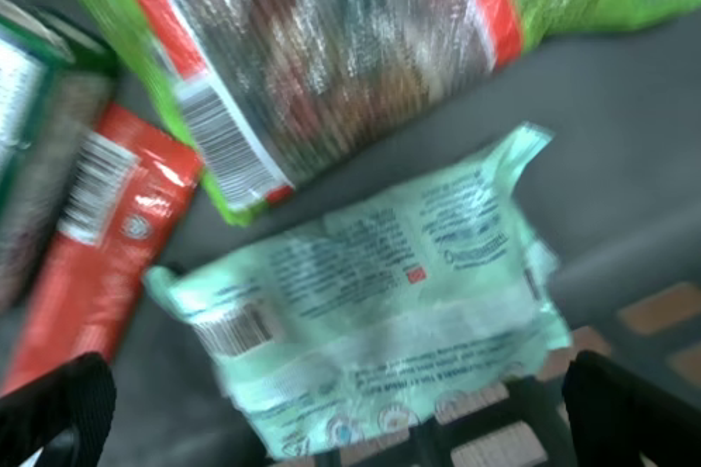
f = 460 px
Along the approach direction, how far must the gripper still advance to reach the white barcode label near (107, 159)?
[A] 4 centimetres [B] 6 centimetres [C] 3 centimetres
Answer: [B]
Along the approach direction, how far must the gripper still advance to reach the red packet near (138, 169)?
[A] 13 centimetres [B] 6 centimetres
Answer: [B]
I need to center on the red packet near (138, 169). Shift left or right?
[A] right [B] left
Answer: [B]
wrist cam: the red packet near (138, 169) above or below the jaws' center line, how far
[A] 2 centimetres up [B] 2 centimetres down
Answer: [A]
